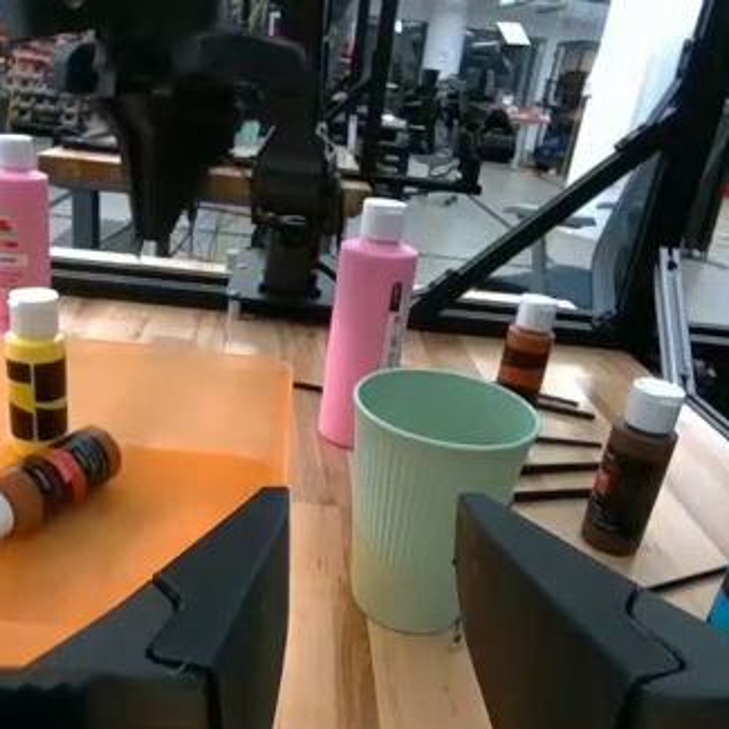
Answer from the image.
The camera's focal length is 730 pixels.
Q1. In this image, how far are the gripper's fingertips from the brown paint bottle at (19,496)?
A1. ~12.5 inches

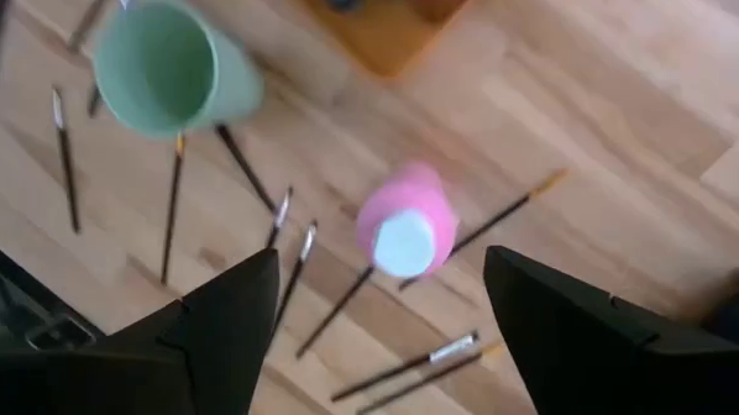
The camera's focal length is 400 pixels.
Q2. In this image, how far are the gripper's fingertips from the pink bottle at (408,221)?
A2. ~2.5 inches

